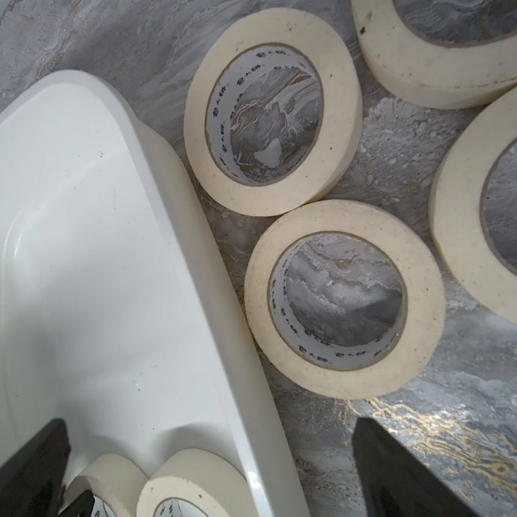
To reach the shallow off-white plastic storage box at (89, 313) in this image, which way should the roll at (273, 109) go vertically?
down
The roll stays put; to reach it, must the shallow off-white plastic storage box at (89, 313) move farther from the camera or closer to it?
closer
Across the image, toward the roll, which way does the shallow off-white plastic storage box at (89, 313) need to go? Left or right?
right
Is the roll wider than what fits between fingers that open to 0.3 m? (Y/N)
N
